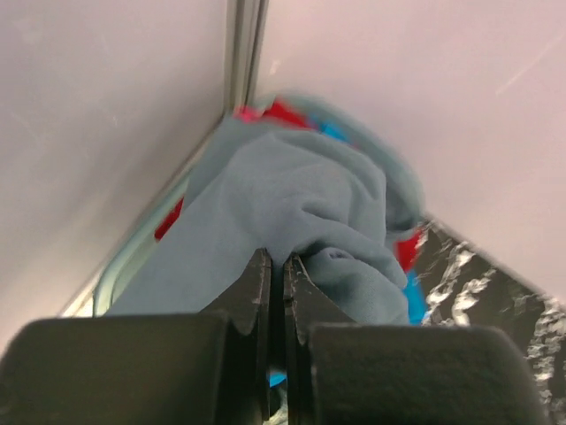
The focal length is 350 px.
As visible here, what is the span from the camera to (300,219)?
0.134 m

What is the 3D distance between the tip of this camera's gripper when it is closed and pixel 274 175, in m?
0.037

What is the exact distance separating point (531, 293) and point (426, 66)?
0.394 meters

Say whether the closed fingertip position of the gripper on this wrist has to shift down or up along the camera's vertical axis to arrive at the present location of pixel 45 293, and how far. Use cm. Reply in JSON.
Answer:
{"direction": "down", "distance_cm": 5.7}

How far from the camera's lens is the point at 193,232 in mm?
158

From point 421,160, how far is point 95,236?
0.377 meters

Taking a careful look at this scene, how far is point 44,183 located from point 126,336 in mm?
263

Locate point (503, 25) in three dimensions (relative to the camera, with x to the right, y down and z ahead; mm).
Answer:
(156, -136, 243)

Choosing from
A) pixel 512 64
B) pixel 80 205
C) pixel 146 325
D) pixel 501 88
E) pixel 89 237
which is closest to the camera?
pixel 146 325

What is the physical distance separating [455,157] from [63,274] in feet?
1.410

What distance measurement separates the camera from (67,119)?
226mm

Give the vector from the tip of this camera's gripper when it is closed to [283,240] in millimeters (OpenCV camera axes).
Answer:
(2, -10, -16)

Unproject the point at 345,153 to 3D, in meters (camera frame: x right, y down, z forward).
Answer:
(0.030, -0.031, 0.171)

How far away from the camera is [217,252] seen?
149 millimetres

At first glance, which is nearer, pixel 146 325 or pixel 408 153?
pixel 146 325

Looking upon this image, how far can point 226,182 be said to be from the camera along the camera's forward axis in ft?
0.520

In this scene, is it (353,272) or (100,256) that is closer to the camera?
(353,272)

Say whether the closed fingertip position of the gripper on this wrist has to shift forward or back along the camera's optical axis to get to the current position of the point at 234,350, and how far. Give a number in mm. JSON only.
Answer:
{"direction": "back", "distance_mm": 105}

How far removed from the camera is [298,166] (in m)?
0.156

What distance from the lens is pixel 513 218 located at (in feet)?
1.334

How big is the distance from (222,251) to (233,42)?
0.971 feet

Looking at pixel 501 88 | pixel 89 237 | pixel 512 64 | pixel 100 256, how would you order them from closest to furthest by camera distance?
pixel 512 64, pixel 501 88, pixel 89 237, pixel 100 256

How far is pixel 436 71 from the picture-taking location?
30.1 cm

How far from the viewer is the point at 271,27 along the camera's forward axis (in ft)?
1.195

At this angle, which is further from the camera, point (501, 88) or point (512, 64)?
point (501, 88)

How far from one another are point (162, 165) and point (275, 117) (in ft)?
0.466

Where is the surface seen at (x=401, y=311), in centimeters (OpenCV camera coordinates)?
(4.6, 3.7, 13.5)
